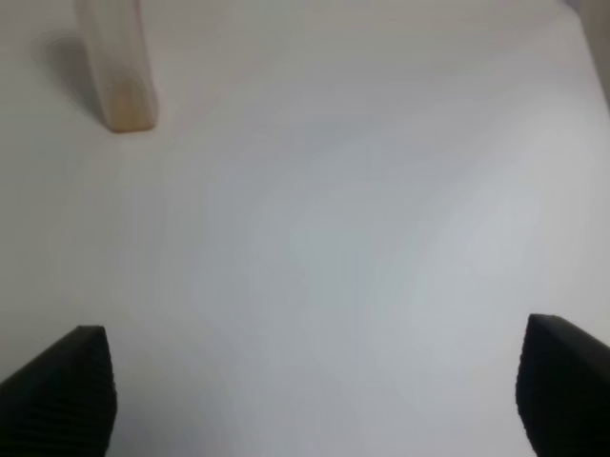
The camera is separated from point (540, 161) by 55.4 centimetres.
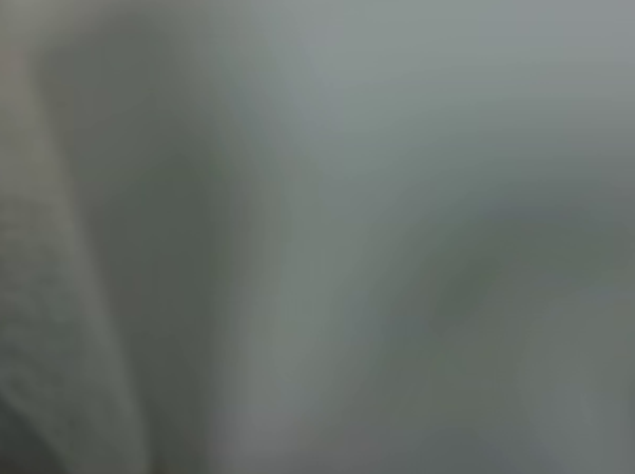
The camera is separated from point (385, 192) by 26.9 centimetres.
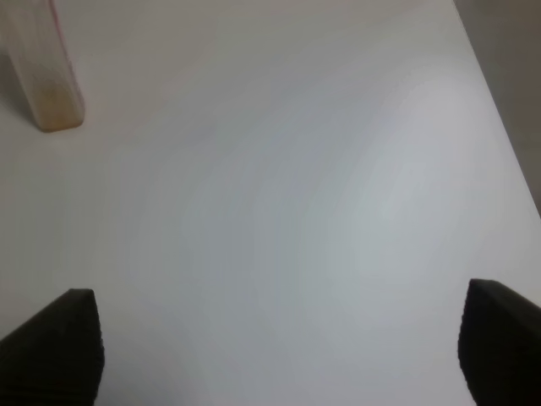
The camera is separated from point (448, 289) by 43.6 centimetres.
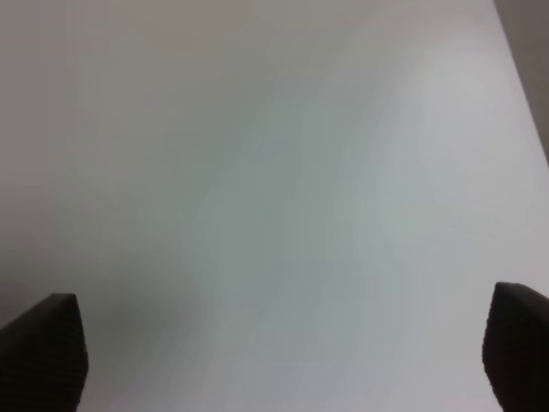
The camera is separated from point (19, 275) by 38.4 centimetres.
